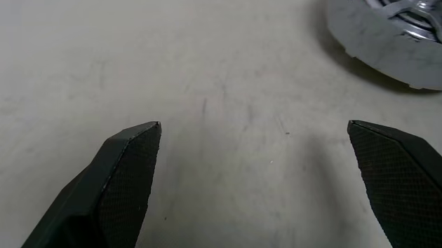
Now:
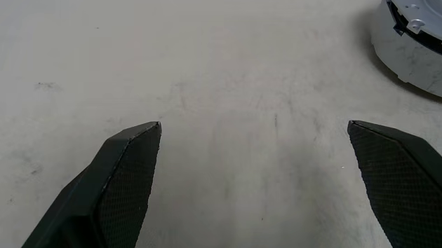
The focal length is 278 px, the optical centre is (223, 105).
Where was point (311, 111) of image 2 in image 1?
[250, 96]
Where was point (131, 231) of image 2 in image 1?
on the gripper
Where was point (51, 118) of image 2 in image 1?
out of view
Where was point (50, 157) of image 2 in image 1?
out of view
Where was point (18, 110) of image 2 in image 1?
out of view
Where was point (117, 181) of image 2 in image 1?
on the gripper
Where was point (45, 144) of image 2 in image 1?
out of view
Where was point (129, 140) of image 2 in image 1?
on the gripper
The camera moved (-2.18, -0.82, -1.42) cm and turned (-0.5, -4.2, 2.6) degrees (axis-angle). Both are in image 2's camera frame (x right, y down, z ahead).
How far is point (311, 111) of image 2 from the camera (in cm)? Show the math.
In image 1: (250, 96)
Lens distortion: small
Corrected for the turn = (250, 96) rotated by (0.5, 4.2, -2.6) degrees = (270, 92)
Disparity in x = 270 - 311 = -41 px
Pixels from centre = 270 - 223 = 47 px
Depth = (focal length × move right - pixels from centre × move ahead) / disparity = (278 × (-2.18) - 47 × (-1.42)) / (-41) = (-606.04 - (-66.74)) / (-41) = -539.3 / (-41) = 13.2 cm
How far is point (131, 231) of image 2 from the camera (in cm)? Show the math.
In image 1: it moves with the camera, so can't triangulate
Depth by eye ≈ 7.3 cm
